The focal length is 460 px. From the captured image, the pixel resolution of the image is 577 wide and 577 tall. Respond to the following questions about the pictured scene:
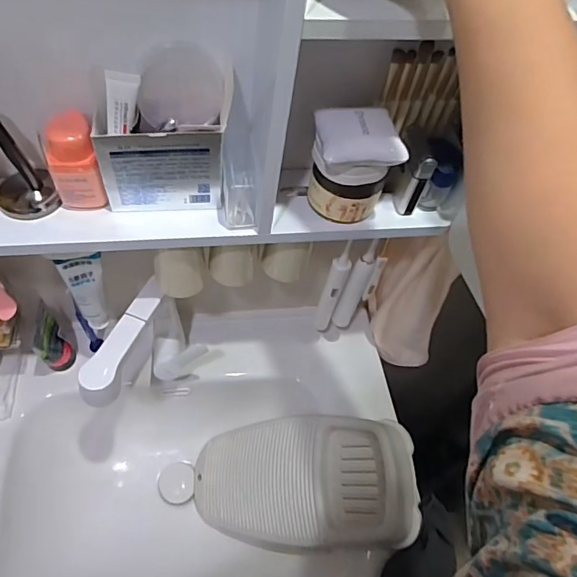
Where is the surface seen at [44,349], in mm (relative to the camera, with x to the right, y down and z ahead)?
(-360, 90, 639)

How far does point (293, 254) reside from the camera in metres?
0.58

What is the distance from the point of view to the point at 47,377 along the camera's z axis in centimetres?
72.1

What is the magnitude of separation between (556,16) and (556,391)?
0.591ft

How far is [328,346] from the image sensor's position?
815 mm

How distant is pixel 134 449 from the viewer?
31.30 inches

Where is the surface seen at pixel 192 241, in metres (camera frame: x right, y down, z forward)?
(-0.105, -0.051, 0.483)

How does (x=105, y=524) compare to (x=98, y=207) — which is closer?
(x=98, y=207)

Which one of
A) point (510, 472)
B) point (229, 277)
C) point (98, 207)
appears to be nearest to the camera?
point (510, 472)

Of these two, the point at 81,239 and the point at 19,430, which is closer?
the point at 81,239

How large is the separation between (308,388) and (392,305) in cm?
19.4

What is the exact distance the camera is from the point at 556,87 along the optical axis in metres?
0.23

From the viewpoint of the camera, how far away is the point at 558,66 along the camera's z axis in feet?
0.76

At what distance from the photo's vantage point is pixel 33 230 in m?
0.46

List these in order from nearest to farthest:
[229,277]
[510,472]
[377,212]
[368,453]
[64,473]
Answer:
[510,472] < [377,212] < [229,277] < [368,453] < [64,473]

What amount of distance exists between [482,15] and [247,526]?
0.69 m

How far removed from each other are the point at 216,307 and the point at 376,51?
502 millimetres

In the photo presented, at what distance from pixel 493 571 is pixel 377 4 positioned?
349 mm

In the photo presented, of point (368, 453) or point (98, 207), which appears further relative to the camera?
point (368, 453)

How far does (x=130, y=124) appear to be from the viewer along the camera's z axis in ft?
1.32

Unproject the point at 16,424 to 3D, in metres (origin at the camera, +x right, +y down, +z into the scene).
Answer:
(-0.419, 0.209, 0.662)

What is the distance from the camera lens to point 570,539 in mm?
195

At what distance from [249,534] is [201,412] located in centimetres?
23.5
